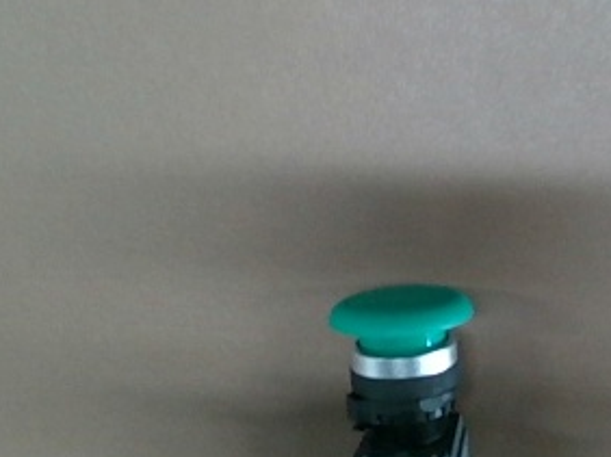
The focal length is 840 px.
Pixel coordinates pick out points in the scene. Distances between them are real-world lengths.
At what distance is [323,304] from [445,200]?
47 millimetres

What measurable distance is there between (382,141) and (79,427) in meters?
0.129

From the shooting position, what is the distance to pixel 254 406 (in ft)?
0.852

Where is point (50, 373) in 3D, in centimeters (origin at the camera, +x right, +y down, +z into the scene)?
(-7.6, 4.4, 27.3)

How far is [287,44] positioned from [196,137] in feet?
0.125

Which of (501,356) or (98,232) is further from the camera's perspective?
(98,232)

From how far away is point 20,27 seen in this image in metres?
0.259

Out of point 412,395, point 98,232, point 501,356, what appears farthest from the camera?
point 98,232

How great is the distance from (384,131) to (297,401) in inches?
3.34

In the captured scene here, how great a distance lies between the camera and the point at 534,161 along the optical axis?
22.9 cm

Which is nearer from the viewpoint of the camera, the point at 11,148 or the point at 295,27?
the point at 295,27

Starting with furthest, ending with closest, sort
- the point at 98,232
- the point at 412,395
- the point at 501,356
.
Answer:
the point at 98,232 → the point at 501,356 → the point at 412,395

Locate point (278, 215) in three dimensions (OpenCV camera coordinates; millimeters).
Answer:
(-7, -4, 249)

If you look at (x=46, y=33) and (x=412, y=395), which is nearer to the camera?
(x=412, y=395)

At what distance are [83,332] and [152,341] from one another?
22 mm

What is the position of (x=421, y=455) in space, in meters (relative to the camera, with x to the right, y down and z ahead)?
(0.030, 0.059, 0.217)

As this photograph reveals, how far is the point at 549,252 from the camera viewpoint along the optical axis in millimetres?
232

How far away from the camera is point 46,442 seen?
27.7 cm

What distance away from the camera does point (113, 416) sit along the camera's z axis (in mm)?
271

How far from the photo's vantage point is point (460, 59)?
0.230 meters

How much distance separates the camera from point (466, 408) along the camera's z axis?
245 millimetres

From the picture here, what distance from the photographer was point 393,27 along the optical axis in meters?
0.233

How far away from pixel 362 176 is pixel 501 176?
0.040 metres
